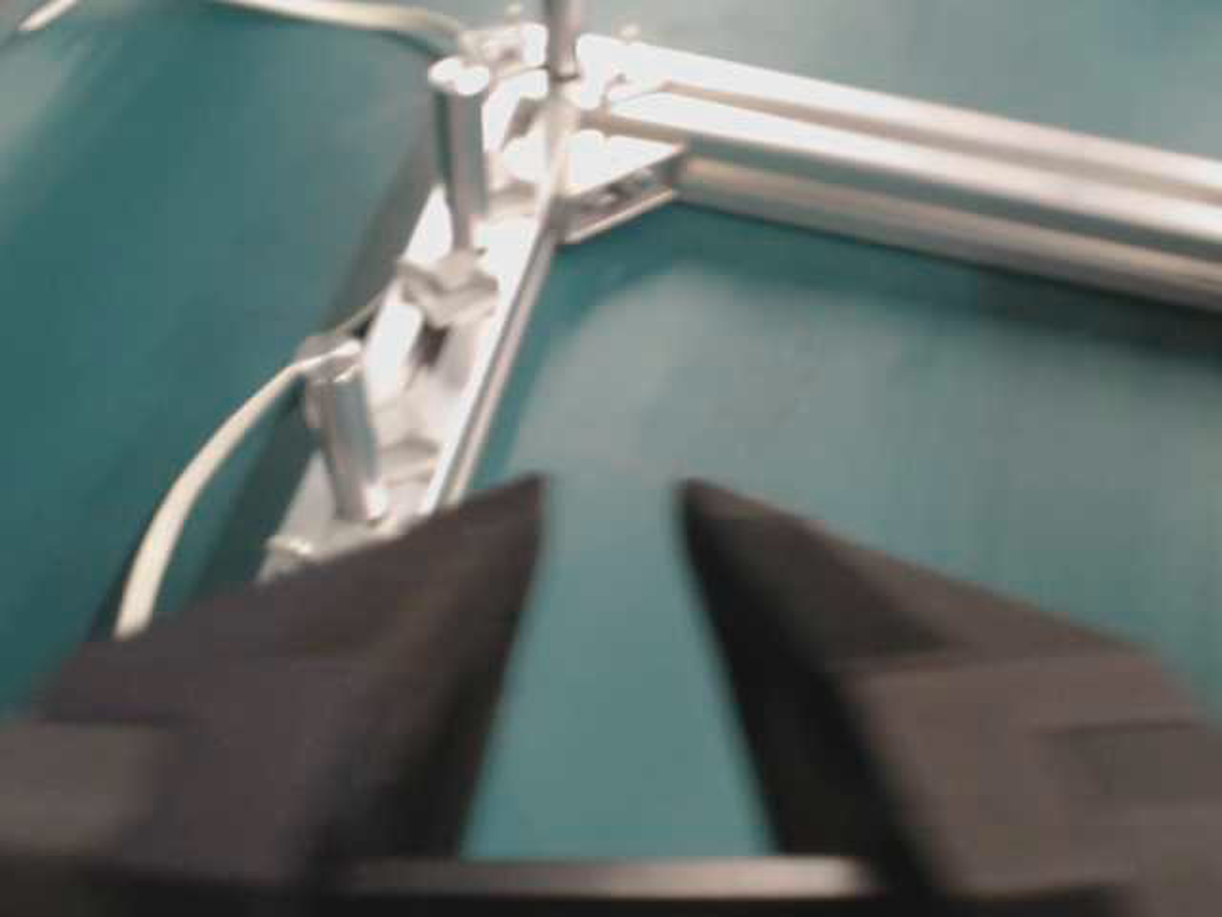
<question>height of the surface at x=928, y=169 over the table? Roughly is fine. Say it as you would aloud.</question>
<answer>Thirty millimetres.</answer>
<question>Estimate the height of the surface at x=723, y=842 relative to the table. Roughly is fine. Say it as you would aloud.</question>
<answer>Zero millimetres.</answer>
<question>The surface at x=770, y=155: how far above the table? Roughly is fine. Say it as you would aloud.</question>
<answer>Twenty-six millimetres.</answer>
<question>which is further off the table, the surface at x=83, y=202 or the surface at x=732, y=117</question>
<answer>The surface at x=732, y=117.</answer>
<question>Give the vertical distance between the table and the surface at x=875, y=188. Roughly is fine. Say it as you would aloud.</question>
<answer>Twenty millimetres.</answer>
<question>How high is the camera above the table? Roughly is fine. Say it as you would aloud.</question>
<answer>Two hundred sixty millimetres.</answer>
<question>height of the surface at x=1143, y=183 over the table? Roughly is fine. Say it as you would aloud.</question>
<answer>Thirty-one millimetres.</answer>
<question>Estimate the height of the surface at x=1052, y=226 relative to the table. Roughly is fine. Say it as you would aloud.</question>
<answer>Eighteen millimetres.</answer>
